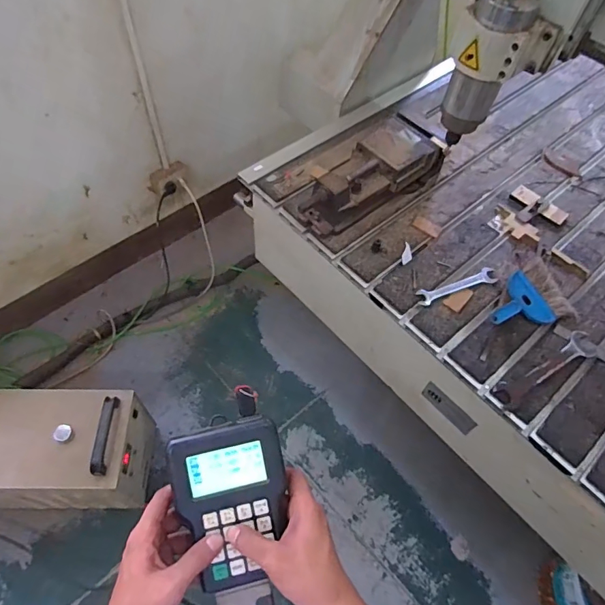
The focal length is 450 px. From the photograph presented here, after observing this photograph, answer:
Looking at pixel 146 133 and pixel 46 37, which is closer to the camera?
pixel 46 37

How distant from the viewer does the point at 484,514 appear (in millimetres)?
1355

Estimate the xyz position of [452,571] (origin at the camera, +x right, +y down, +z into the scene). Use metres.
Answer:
(0.447, 0.804, 1.338)

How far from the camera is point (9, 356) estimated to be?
1612mm

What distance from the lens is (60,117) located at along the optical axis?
4.245ft

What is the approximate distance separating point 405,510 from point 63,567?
1.054 metres

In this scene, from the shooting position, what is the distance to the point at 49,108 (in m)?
1.258

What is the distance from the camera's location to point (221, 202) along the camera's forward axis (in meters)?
1.857

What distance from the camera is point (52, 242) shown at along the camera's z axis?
154.1 cm

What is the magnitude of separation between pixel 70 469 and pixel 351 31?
135.4 cm

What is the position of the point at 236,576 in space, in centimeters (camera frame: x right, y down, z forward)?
(-6.2, 25.7, 41.4)

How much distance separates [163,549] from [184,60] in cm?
142.3

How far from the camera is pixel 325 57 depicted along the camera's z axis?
127.8 centimetres

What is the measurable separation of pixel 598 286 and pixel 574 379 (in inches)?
10.04

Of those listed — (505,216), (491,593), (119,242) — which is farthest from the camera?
(119,242)

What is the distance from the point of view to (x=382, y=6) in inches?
46.25

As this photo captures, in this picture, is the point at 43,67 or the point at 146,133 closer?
the point at 43,67

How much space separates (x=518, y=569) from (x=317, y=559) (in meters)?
1.240

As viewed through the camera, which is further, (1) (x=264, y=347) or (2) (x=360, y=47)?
(1) (x=264, y=347)

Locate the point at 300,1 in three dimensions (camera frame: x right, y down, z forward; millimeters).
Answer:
(-9, -966, 1484)

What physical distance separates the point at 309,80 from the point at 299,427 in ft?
3.604

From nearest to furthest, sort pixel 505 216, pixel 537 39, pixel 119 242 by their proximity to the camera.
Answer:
pixel 537 39
pixel 505 216
pixel 119 242

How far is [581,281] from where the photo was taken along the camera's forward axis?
3.289 ft
